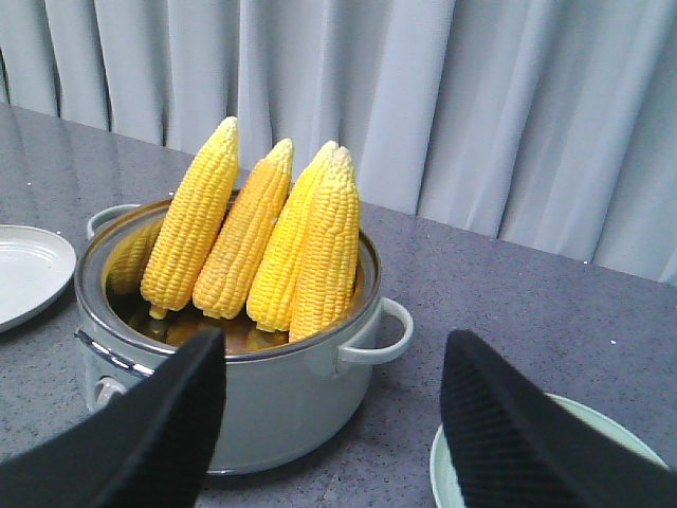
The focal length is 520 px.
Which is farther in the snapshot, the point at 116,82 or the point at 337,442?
the point at 116,82

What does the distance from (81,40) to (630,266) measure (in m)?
0.927

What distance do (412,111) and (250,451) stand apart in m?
0.506

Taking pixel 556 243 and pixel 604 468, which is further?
pixel 556 243

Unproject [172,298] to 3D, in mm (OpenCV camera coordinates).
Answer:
(-144, 53, 459)

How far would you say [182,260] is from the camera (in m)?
0.454

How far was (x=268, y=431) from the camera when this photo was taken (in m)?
0.361

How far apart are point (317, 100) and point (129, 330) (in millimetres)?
504

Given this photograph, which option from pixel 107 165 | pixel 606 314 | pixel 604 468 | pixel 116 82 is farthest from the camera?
pixel 116 82

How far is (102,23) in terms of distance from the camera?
85.7 cm

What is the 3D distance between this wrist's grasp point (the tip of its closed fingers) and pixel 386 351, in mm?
247

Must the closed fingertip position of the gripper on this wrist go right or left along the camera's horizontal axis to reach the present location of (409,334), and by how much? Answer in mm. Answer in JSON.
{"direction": "right", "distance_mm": 51}

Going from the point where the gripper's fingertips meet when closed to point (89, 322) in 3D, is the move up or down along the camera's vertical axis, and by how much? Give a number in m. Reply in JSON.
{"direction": "down", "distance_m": 0.026}

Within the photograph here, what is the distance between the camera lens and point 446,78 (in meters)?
0.697

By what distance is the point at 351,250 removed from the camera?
0.421 meters

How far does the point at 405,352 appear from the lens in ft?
1.778

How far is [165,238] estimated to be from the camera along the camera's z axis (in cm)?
45.6

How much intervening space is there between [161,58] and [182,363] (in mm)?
883

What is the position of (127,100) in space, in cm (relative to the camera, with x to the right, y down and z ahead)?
(-36.6, -24.0, 91.9)

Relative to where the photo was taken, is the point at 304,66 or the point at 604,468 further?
the point at 304,66

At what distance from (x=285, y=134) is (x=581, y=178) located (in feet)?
1.442

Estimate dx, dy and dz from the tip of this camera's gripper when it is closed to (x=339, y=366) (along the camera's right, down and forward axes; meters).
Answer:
(0.001, 0.060, 0.249)

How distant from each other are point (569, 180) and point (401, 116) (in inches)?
9.39

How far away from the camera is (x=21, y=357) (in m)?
0.487

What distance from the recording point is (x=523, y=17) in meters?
0.636

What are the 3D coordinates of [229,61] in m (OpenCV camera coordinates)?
(-0.170, -0.276, 0.825)

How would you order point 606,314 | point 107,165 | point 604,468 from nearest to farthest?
point 604,468 < point 606,314 < point 107,165
